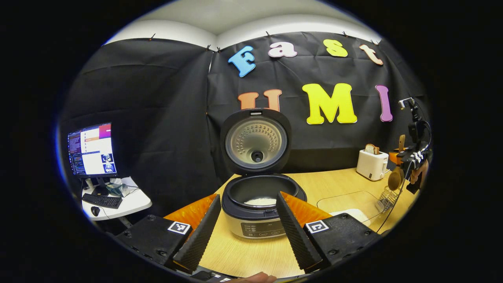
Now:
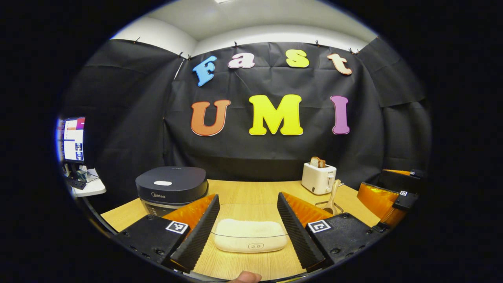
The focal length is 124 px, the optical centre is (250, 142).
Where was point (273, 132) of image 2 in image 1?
[330, 120]
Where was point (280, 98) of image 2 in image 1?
[333, 87]
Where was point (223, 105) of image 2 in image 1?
[274, 95]
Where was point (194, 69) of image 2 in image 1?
[229, 60]
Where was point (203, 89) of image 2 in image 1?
[246, 80]
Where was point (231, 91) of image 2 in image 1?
[279, 80]
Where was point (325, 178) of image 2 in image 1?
[381, 164]
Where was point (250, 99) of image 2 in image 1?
[304, 87]
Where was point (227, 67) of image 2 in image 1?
[268, 56]
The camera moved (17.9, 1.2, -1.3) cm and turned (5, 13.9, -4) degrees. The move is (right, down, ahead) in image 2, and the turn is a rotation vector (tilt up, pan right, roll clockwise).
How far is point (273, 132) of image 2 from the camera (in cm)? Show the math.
Match in image 1: (330, 120)
Lens distortion: too large to triangulate
Depth ≈ 72.7 cm
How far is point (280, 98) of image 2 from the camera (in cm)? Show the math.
Match in image 1: (333, 87)
Lens distortion: too large to triangulate
Depth ≈ 70.4 cm
